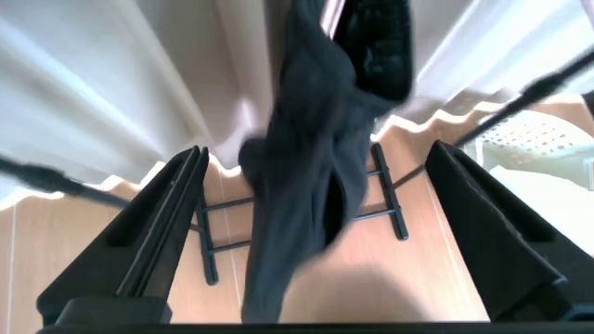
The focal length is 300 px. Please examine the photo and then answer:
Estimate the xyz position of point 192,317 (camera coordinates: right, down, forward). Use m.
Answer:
(-0.373, 0.552, 1.117)

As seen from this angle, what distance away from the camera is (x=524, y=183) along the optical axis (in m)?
1.038

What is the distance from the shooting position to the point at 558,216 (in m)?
0.931

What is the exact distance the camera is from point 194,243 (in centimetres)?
122.3

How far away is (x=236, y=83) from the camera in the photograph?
0.824 metres

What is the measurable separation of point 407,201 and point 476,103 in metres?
0.503

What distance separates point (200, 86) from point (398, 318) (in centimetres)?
105.2

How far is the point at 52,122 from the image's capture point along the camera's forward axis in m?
0.772

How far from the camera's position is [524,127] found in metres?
1.123

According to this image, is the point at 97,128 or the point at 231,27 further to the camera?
the point at 97,128

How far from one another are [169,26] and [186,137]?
56.0 cm

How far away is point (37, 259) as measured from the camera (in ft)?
4.014

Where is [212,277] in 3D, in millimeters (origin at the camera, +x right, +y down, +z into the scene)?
(-312, 419, 1161)

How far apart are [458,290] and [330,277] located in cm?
49.3

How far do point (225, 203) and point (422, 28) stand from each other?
3.106 feet

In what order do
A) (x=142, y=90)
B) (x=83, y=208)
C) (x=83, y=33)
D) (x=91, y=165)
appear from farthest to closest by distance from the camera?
(x=83, y=208) > (x=91, y=165) > (x=142, y=90) > (x=83, y=33)

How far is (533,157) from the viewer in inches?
46.78

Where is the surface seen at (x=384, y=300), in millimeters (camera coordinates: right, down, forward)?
(347, 503, 1154)

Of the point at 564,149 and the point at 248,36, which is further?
the point at 564,149

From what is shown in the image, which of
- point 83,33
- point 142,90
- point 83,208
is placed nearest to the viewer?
point 83,33

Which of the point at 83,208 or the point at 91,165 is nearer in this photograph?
the point at 91,165

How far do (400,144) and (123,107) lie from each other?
1100 millimetres

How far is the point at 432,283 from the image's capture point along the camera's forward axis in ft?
3.853
